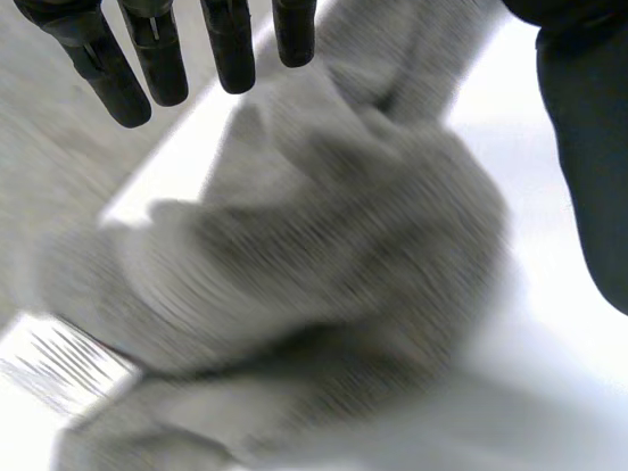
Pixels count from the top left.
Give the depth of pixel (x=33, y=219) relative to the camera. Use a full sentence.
The depth at pixel (x=33, y=219) is 651 mm.

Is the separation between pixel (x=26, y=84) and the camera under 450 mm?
no

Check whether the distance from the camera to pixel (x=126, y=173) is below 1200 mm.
yes

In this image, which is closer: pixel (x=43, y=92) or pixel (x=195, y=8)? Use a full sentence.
Checking pixel (x=43, y=92) against pixel (x=195, y=8), the one with less depth is pixel (x=43, y=92).

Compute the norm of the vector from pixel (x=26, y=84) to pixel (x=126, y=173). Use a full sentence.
Between pixel (x=26, y=84) and pixel (x=126, y=173), the distance is 188 mm.

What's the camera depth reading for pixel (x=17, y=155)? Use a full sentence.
The z-distance from the camera to pixel (x=17, y=155) is 634 mm.

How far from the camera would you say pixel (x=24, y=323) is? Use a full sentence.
Pixel (x=24, y=323) lies at roughly 602 mm from the camera.

